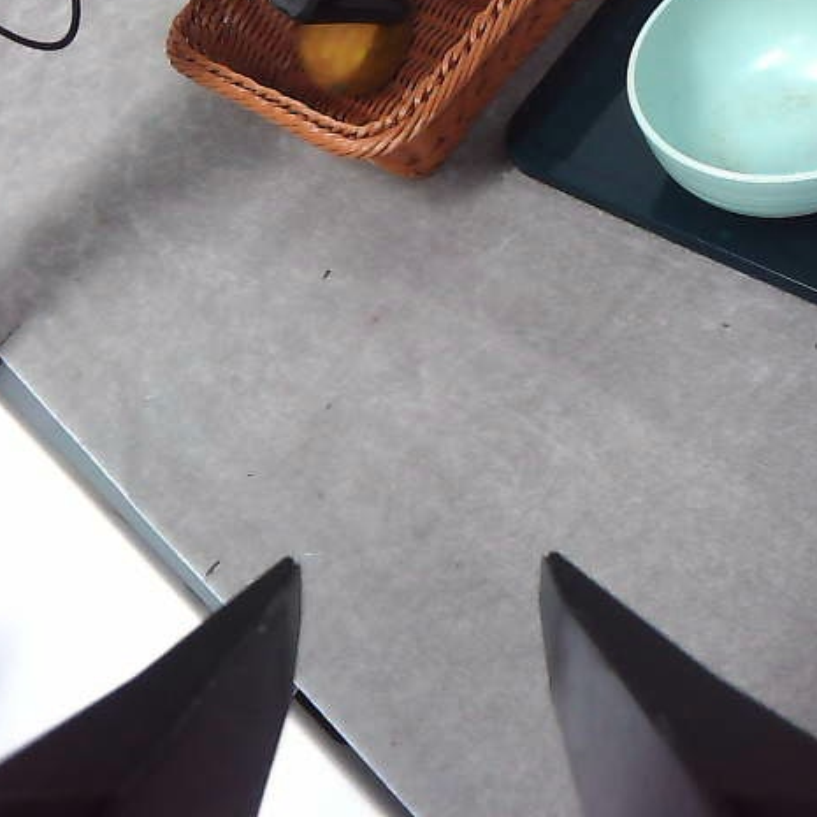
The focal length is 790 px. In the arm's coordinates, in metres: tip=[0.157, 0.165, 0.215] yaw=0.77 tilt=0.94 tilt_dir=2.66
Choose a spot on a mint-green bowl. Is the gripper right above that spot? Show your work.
Mint-green bowl: at (786, 92)
Going straight down, the gripper lands at: (626, 725)
Offset right in the picture ≈ 0.102 m
Offset up in the picture ≈ 0.258 m
Picture right, in the arm's axes = (cos(yaw), sin(yaw)) = (cos(0.77), sin(0.77)) = (0.718, 0.696)
Picture up, in the arm's axes = (-sin(yaw), cos(yaw)) = (-0.696, 0.718)
Move = offset right × picture right + offset up × picture up = 0.102 × (0.718, 0.696) + 0.258 × (-0.696, 0.718) = (-0.106, 0.256) m
Goal = tip + move = (0.157, 0.165) + (-0.106, 0.256) = (0.051, 0.421) m
Length of the move = √((-0.106)² + 0.256²) = 0.277 m
Lined up (within 0.02 m)? 0.277 ≥ 0.02, so no
